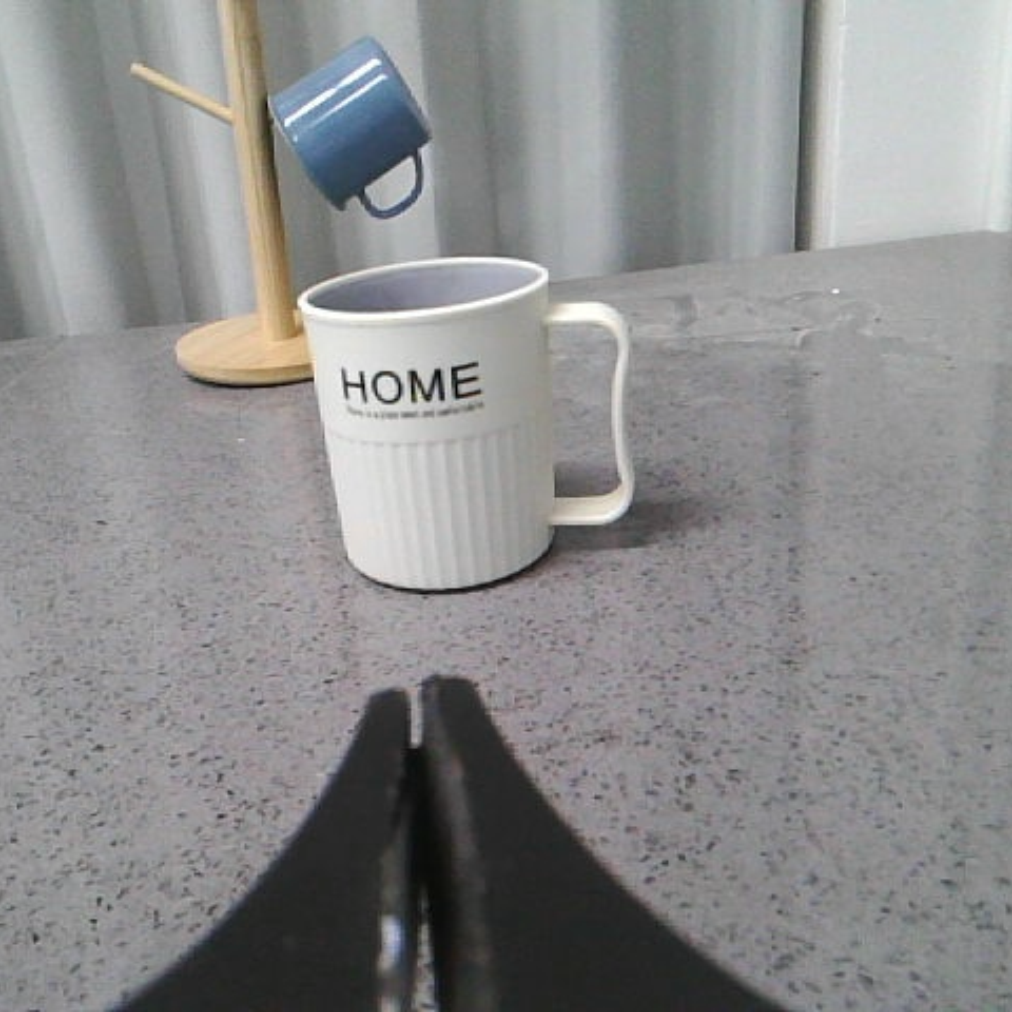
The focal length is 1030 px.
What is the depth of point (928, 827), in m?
0.210
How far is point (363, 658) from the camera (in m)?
0.295
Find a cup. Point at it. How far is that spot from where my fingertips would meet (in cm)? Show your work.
Where the fingertips would meet: pixel (432, 764), depth ~ 11.7 cm
Cup: pixel (429, 348), depth ~ 28.6 cm
Forward = object depth - fingertip depth = 28.6 - 11.7 = 16.9 cm
Right of the fingertips ~ 0.0 cm
Down from the fingertips ~ -6.9 cm
Total distance = sqrt(forward**2 + right**2 + down**2) = sqrt(16.9**2 + 0.0**2 + (-6.9)**2) = 18.3 cm
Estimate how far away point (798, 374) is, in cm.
49.0
